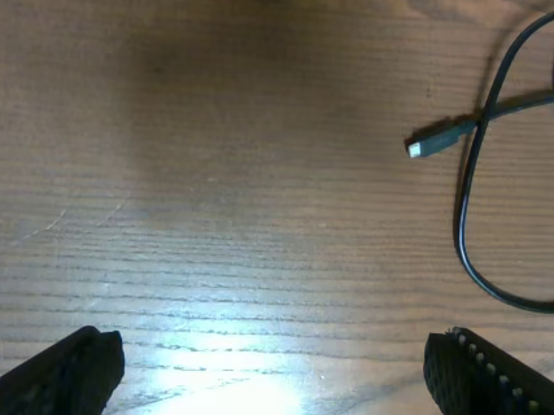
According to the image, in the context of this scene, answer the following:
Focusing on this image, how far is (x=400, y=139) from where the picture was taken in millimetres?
213

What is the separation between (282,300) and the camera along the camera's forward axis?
211mm

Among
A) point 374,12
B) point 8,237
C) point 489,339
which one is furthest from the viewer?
point 489,339

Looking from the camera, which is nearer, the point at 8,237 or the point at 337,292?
the point at 8,237

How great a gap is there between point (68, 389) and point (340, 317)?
6.18 inches

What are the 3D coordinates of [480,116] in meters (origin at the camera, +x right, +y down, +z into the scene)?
(0.106, -0.048, 0.218)

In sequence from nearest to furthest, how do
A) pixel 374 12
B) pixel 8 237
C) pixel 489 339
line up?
pixel 8 237
pixel 374 12
pixel 489 339

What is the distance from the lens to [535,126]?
22.7 cm

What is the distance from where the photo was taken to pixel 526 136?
0.745 ft

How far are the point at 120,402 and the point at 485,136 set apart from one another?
22.8 cm

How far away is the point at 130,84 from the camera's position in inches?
7.34

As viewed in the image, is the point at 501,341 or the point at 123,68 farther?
the point at 501,341

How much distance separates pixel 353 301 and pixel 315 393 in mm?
52

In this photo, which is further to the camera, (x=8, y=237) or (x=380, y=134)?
(x=380, y=134)

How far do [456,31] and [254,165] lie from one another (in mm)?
124

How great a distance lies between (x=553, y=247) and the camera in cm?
23.8

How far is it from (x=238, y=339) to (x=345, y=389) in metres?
0.065

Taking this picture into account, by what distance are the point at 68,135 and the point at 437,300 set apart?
0.659ft

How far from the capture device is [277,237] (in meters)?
0.207

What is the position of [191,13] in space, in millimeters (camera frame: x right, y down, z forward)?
(-39, -87, 188)

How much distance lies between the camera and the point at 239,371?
0.210m

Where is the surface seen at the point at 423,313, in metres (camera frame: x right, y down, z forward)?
(0.079, 0.057, 0.226)

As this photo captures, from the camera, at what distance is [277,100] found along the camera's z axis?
20.0 cm
